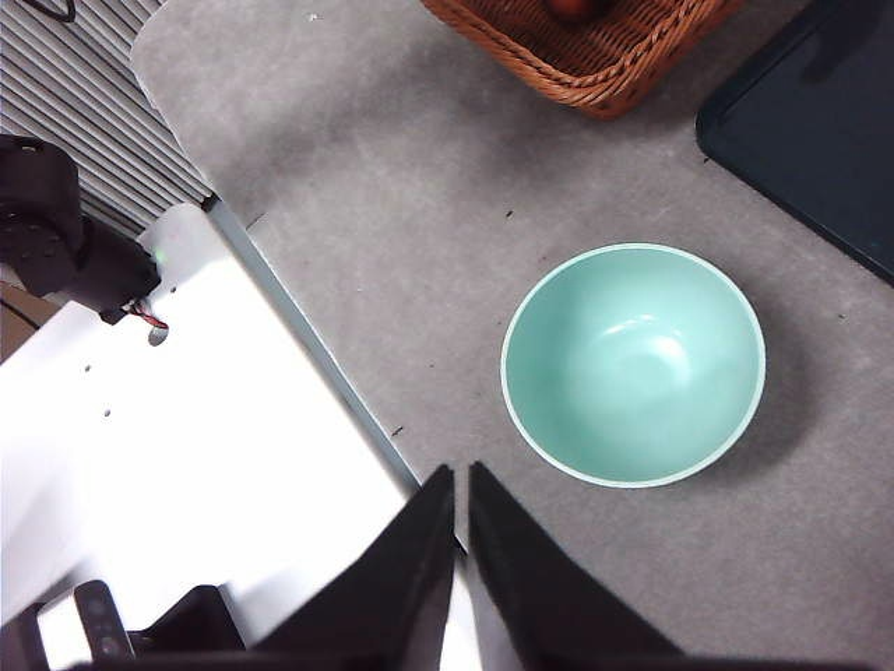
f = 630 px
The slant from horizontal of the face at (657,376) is 3 deg.
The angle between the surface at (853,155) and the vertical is 90 deg.
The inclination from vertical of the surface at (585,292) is 26 deg.
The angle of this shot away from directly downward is 31 deg.
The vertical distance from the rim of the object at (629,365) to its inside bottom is 6 cm.
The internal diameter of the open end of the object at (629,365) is 11 cm.
